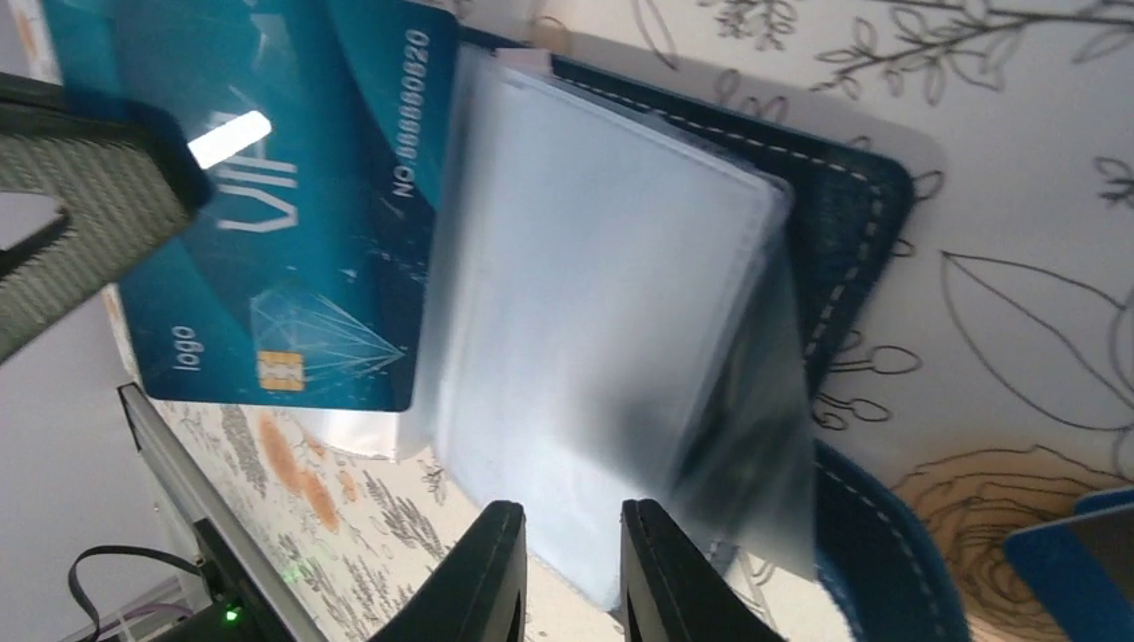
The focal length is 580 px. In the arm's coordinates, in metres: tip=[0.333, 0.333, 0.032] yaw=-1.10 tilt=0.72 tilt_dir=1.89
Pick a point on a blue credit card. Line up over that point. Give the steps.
Blue credit card: pixel (1069, 554)
Going straight down, the gripper lands at: (621, 499)
Error right in the image ≈ 0.058 m
Error up in the image ≈ 0.015 m, after correcting for the viewing angle (in raw pixels, the point is below the landing spot)
Image right, in the arm's axes = (cos(yaw), sin(yaw)) = (cos(-1.10), sin(-1.10)) = (0.454, -0.891)
Image up, in the arm's axes = (-sin(yaw), cos(yaw)) = (0.891, 0.454)
Move = error right × image right + error up × image up = 0.058 × (0.454, -0.891) + 0.015 × (0.891, 0.454) = (0.040, -0.045) m
Goal = tip + move = (0.333, 0.333) + (0.040, -0.045) = (0.373, 0.288) m
Length of the move = √(0.040² + (-0.045)²) = 0.060 m
Already lined up (within 0.02 m)? 0.060 ≥ 0.02, so no
